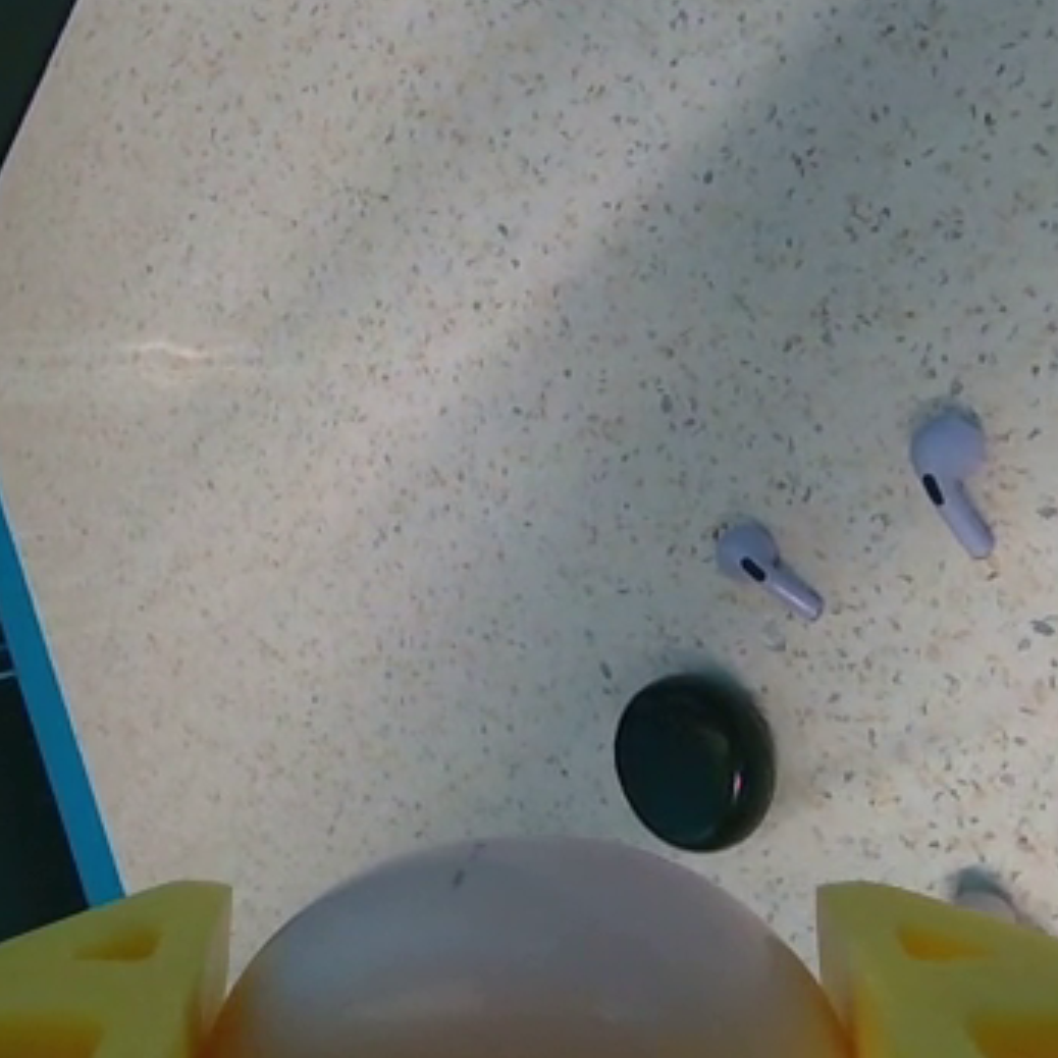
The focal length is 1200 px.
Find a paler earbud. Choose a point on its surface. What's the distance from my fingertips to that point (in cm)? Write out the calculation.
Where the fingertips would meet: pixel (532, 952), depth ≈ 9.3 cm
Paler earbud: pixel (949, 447), depth ≈ 27.2 cm
Ahead = object depth - fingertip depth = 27.2 - 9.3 = 17.9 cm
Right of the fingertips ≈ 9.8 cm
Down from the fingertips ≈ -4.8 cm
Straight-line distance = √(ahead² + right² + down²) = √(17.9² + 9.8² + (-4.8)²) = 21.0 cm
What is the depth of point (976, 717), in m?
0.28
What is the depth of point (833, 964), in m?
0.09
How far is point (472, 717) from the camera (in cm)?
41.5
